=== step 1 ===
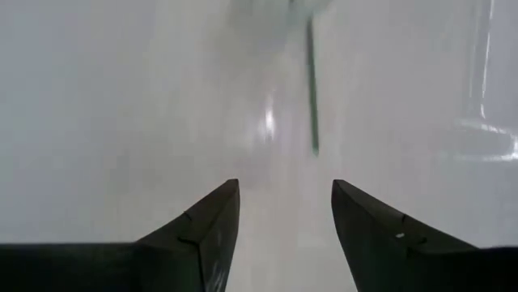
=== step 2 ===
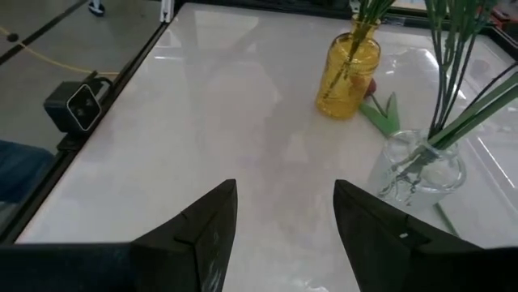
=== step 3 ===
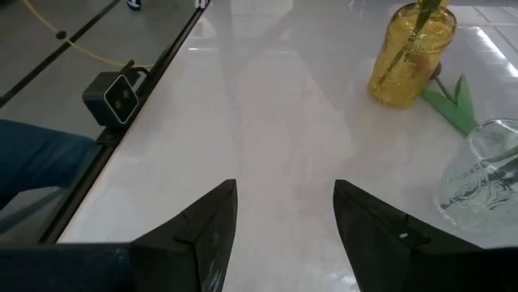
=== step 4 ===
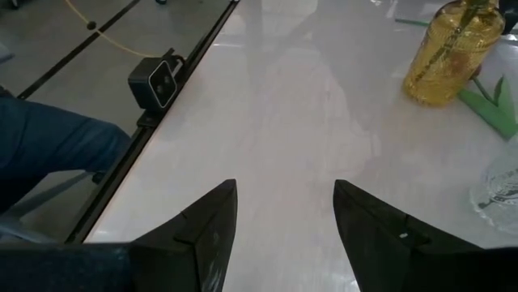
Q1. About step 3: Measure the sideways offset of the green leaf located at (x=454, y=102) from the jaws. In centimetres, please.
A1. right by 22.1 cm

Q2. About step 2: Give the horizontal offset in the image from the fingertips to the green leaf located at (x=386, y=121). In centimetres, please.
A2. right by 16.1 cm

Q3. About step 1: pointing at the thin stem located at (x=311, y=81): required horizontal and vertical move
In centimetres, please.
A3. right by 3.3 cm / up by 3.0 cm

